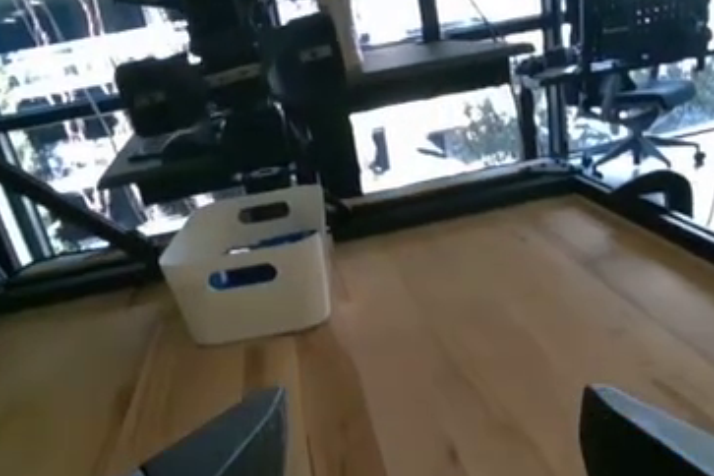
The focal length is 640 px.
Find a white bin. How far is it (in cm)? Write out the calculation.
Pixel: (246, 278)
Opposite edges: (167, 282), (326, 253)
Size in pixels = sqrt((326 - 167)**2 + (282 - 253)**2) = 162 px
Actual size ~ 13.4 cm
Distance from the camera = focal length * actual size / size in pixels = 640 * 13.4 / 162 = 52.9 cm
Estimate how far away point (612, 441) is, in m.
0.09
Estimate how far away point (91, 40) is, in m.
2.78
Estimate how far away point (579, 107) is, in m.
4.07
